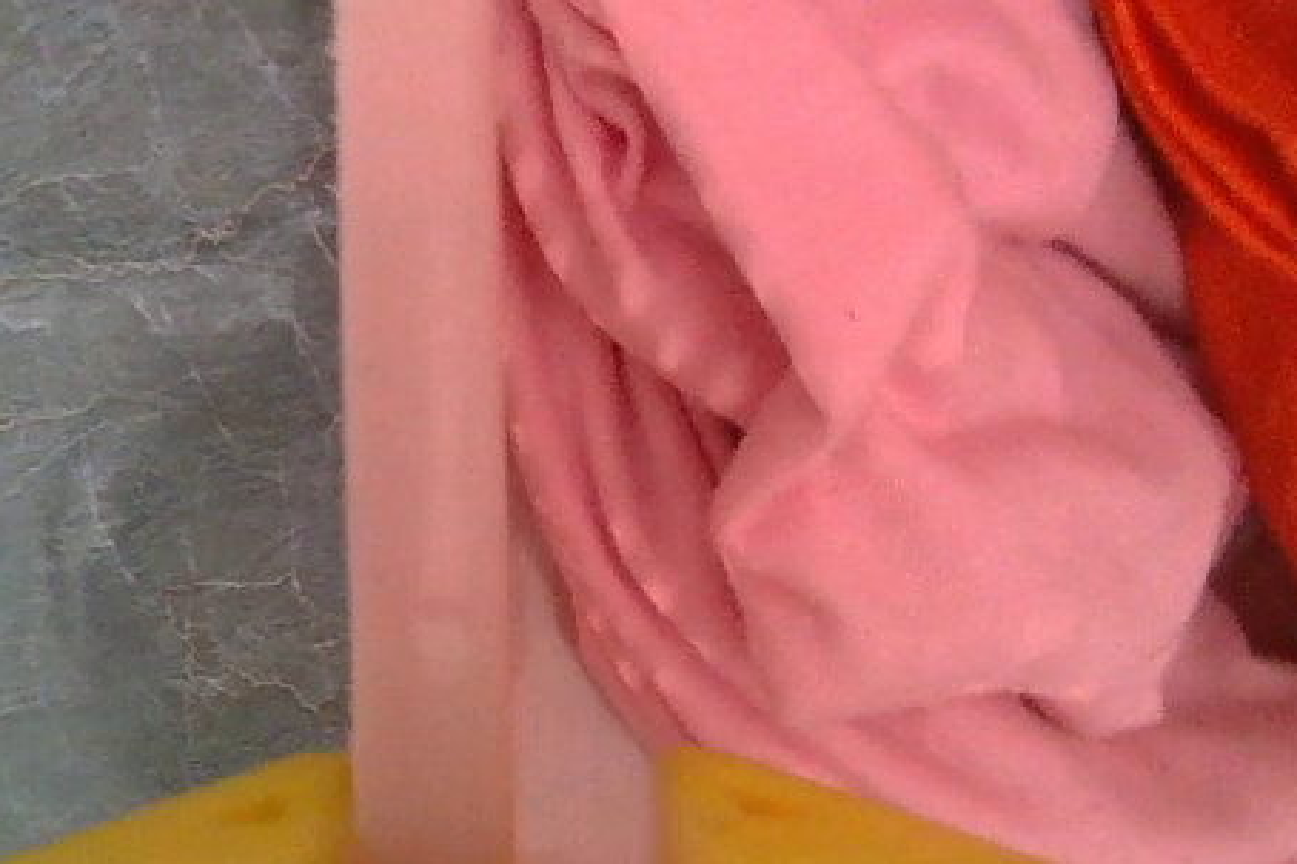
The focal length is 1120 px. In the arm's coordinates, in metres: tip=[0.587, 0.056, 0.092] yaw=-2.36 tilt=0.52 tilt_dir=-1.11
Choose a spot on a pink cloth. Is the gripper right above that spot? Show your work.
Pink cloth: at (867, 275)
Spot straight below the gripper: (512, 797)
Gap right in the picture ≈ 0.036 m
Gap up in the picture ≈ 0.046 m
Picture right, in the arm's axes = (cos(yaw), sin(yaw)) = (cos(-2.36), sin(-2.36)) = (-0.710, -0.704)
Picture up, in the arm's axes = (-sin(yaw), cos(yaw)) = (0.704, -0.710)
Move = gap right × picture right + gap up × picture up = 0.036 × (-0.710, -0.704) + 0.046 × (0.704, -0.710) = (0.007, -0.058) m
Target = tip + move = (0.587, 0.056) + (0.007, -0.058) = (0.594, -0.002) m
Distance to move = √(0.007² + (-0.058)²) = 0.058 m
Lined up (within 0.02 m)? 0.058 ≥ 0.02, so no
